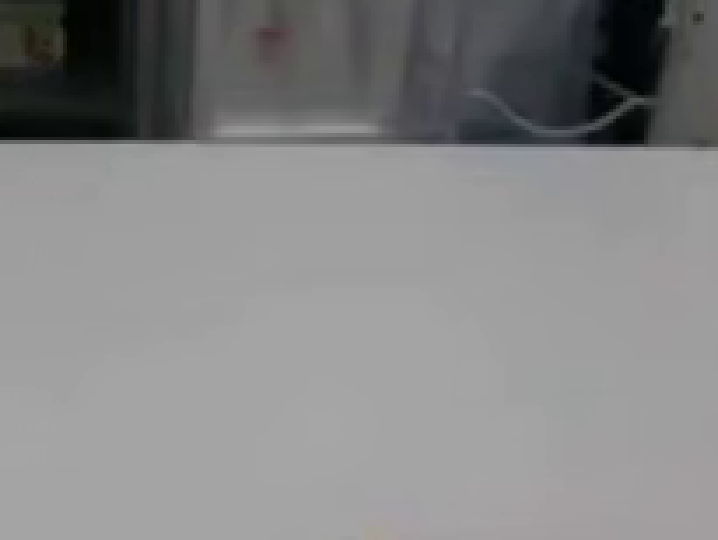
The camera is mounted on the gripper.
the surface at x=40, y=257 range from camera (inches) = 20.4
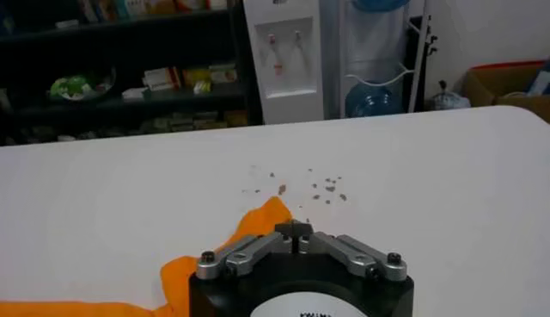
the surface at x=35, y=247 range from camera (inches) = 12.1
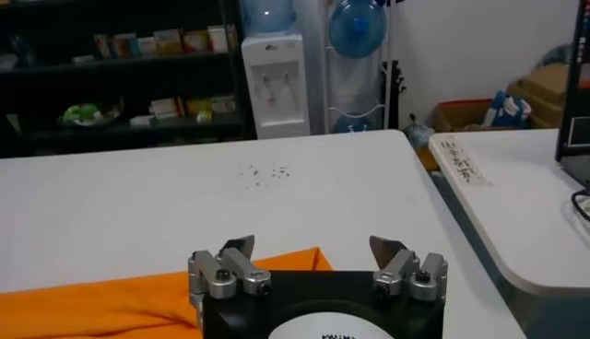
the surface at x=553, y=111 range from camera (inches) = 60.7
